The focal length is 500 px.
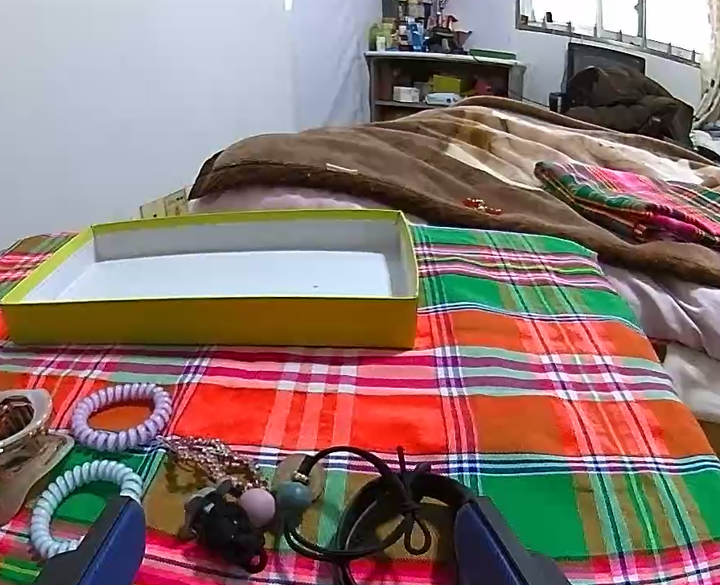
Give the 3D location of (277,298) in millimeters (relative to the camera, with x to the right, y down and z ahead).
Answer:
(-45, 3, 269)

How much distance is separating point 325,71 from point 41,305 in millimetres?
1976

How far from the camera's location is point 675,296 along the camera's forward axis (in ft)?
1.62

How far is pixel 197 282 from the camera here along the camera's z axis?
36.1 centimetres

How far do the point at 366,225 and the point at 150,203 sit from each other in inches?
42.45

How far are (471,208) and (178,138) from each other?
1.05 metres

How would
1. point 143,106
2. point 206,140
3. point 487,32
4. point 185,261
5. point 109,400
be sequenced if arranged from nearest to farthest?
1. point 109,400
2. point 185,261
3. point 143,106
4. point 206,140
5. point 487,32

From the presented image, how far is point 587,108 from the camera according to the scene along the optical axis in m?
2.05

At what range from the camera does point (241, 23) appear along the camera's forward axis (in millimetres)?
1462

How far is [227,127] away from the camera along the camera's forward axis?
152.0cm

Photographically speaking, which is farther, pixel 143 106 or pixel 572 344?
pixel 143 106

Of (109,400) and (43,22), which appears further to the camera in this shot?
(43,22)

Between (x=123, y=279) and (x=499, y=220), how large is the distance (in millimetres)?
411

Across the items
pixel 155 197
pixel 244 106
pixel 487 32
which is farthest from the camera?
pixel 487 32

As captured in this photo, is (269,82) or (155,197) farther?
(269,82)

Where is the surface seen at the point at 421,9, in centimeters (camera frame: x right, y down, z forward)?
(37.6, -156.8, 240.0)

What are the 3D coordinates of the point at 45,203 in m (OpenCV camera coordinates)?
(-0.715, -0.238, 0.975)

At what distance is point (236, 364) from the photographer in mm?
268

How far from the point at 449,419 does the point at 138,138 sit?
125.2 centimetres

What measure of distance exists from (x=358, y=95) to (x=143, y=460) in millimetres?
2340

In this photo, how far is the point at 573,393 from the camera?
9.78 inches

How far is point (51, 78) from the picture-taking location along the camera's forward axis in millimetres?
911

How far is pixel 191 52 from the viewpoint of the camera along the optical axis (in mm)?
1298
